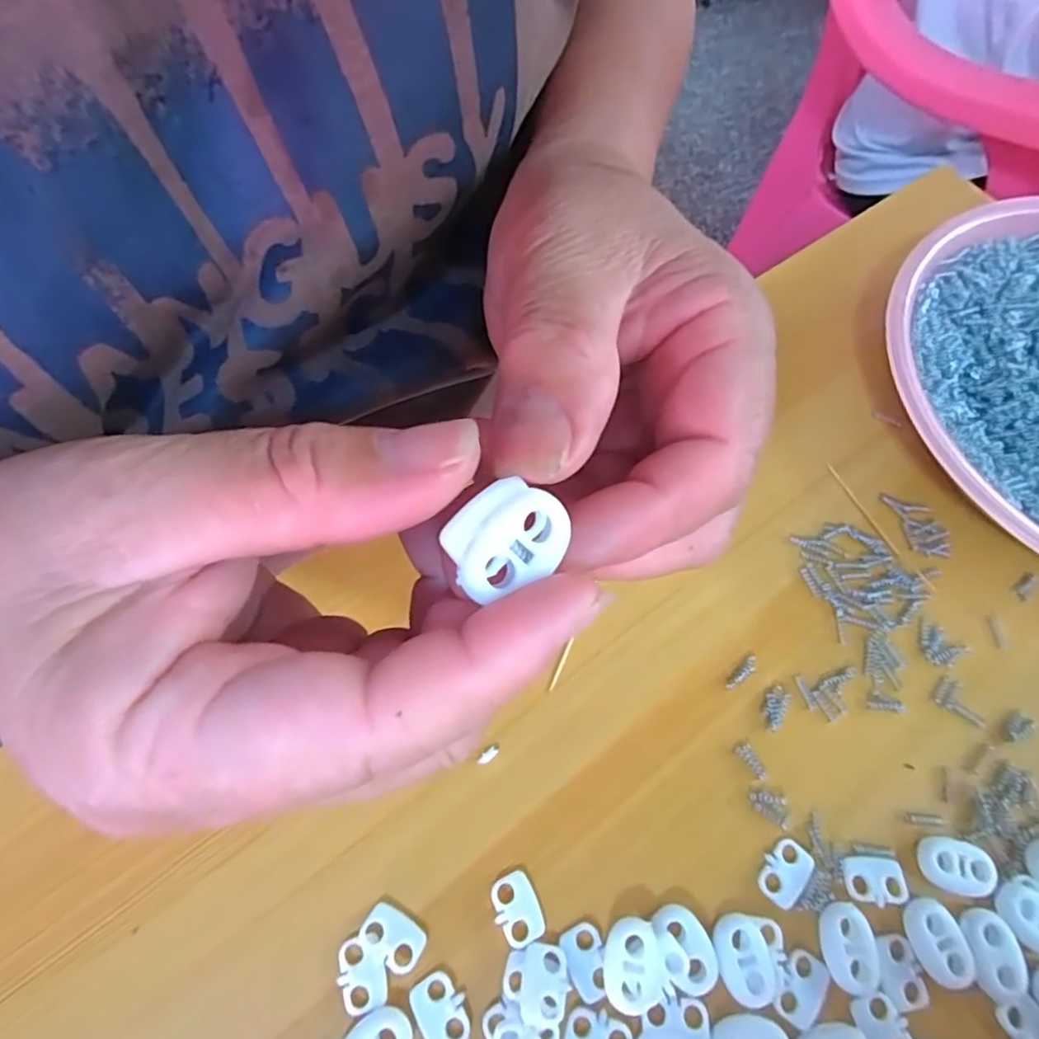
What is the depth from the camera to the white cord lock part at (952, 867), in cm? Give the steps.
Opposite edges: (916, 857), (998, 877)
Real span across the line of sight ~ 2.6 cm
Span in the image = sqrt((998 - 916)**2 + (877 - 857)**2) = 84 px
Focal length ~ 590 px
Depth = focal length * real span / span in the image = 590 * 2.6 / 84 = 18.3 cm
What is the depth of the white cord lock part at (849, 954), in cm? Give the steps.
Opposite edges: (839, 902), (859, 995)
Real span across the line of sight ~ 2.8 cm
Span in the image = sqrt((859 - 839)**2 + (995 - 902)**2) = 95 px
Depth = focal length * real span / span in the image = 590 * 2.8 / 95 = 17.4 cm
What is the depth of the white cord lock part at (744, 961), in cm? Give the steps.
Opposite edges: (732, 913), (758, 1009)
Real span across the line of sight ~ 2.9 cm
Span in the image = sqrt((758 - 732)**2 + (1009 - 913)**2) = 99 px
Depth = focal length * real span / span in the image = 590 * 2.9 / 99 = 17.3 cm
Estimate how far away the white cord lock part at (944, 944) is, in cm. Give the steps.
Opposite edges: (916, 898), (962, 989)
Real span across the line of sight ~ 3.0 cm
Span in the image = sqrt((962 - 916)**2 + (989 - 898)**2) = 102 px
Depth = focal length * real span / span in the image = 590 * 3.0 / 102 = 17.4 cm
